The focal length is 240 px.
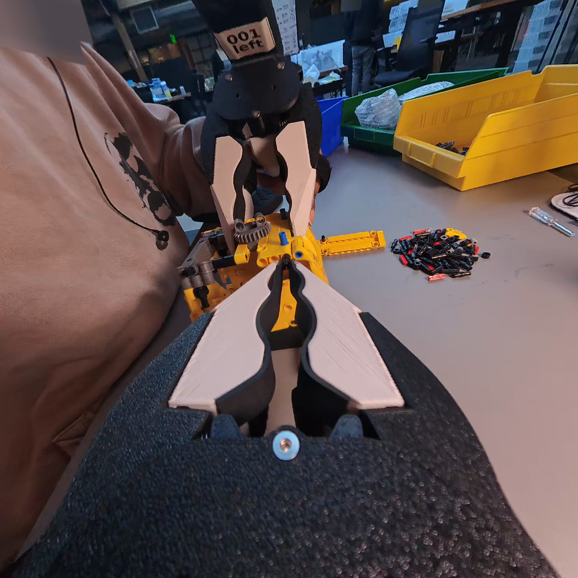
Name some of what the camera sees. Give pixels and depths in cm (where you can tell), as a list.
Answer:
- green bin (369, 131): 55.8 cm
- yellow bin (488, 131): 31.5 cm
- blue peg (283, 238): 16.4 cm
- screwdriver (550, 220): 28.3 cm
- loose yellow beam (352, 241): 31.7 cm
- thin black pin (285, 260)

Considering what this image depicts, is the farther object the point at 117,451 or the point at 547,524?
the point at 547,524

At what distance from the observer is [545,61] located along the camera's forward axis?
3874mm

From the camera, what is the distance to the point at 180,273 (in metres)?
0.163

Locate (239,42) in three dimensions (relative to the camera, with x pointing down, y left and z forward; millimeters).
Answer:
(-178, 36, 175)

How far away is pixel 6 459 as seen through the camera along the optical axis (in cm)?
17.7

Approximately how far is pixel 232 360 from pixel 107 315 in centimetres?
20.3

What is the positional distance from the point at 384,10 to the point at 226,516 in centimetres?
688.2

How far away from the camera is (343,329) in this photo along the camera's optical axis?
87 mm

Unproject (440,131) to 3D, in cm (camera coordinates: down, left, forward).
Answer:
(-31.8, -30.7, 49.1)

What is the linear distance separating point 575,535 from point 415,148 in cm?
49.3

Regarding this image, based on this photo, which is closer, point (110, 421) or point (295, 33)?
point (110, 421)

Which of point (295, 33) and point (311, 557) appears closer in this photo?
point (311, 557)

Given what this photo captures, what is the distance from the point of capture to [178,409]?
0.063 meters

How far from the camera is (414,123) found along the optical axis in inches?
18.75

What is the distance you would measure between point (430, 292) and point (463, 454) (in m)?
0.221

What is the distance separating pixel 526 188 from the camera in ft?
1.151

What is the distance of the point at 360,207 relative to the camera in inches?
15.81
